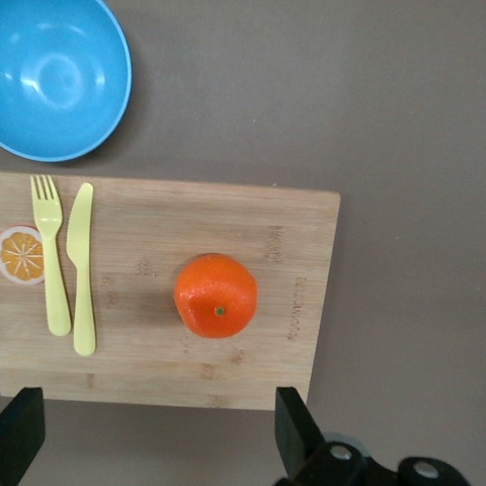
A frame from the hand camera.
Would the fingertips end up beyond the orange at [215, 294] if the gripper moved forward exactly 0.07 m? Return JSON.

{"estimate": false}

what side of the cutting board at [152, 225] is the gripper on, horizontally speaking, in this image? Return JSON.

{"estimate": "right"}

Is my hand over to the left of the orange at [215, 294]? Return JSON.

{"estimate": true}

If the goal is to widen the gap to the cutting board at [152, 225], should the gripper travel up or down in the image? Return JSON.

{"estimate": "down"}

